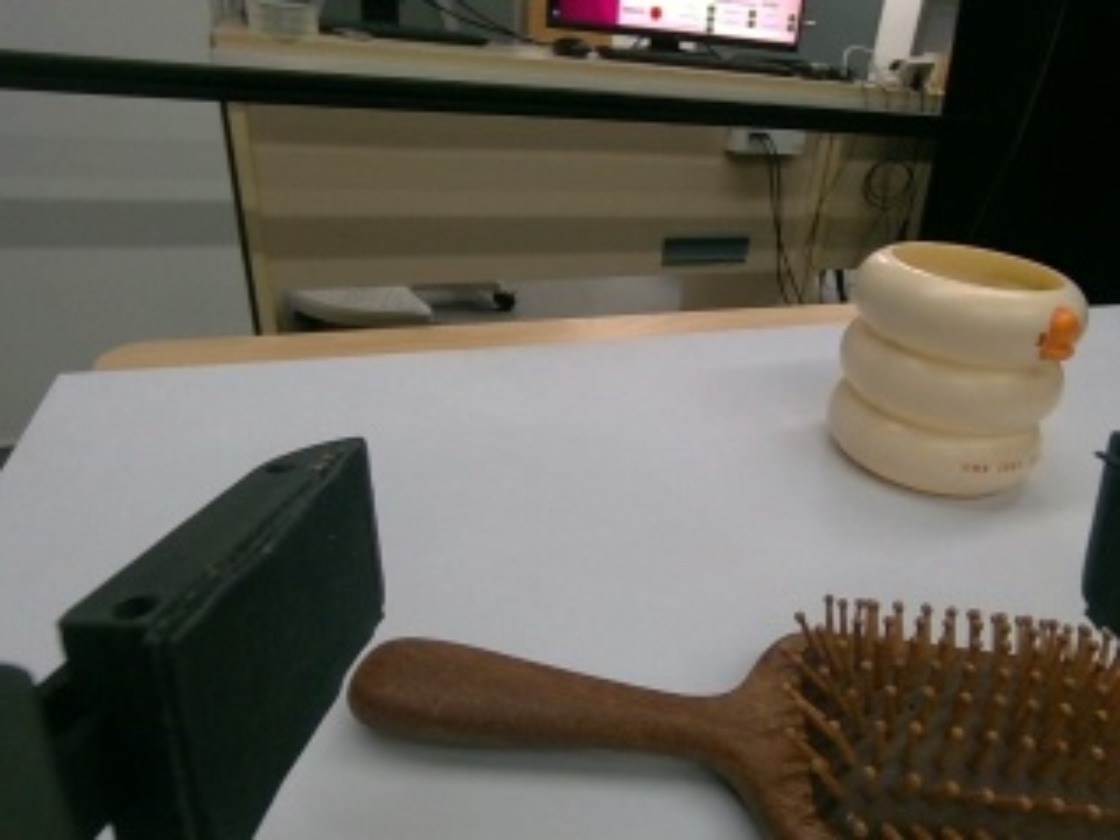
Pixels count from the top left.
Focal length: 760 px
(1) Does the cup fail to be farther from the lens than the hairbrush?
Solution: no
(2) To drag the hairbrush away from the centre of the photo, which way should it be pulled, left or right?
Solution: right
